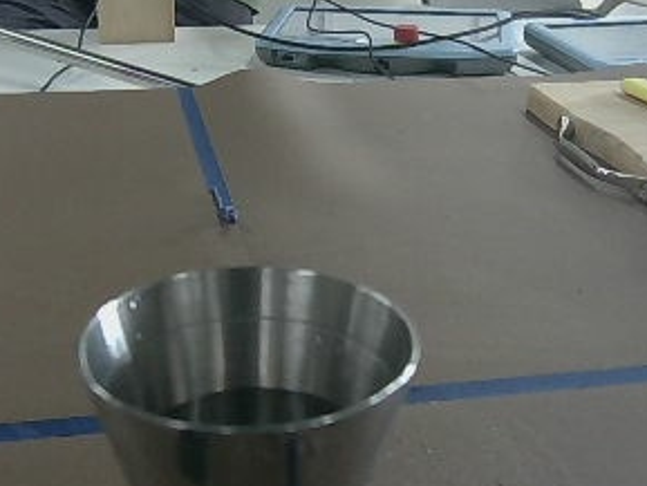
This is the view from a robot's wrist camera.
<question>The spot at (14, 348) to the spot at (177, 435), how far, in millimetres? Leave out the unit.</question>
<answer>266</answer>
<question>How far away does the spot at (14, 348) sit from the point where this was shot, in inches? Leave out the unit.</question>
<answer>14.8</answer>
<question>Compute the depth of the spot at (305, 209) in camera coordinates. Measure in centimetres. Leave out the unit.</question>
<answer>50.6</answer>
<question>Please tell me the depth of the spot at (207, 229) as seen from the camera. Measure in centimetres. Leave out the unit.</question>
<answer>48.0</answer>
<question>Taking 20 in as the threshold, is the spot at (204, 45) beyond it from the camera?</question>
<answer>yep</answer>
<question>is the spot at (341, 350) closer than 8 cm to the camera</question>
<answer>nope</answer>
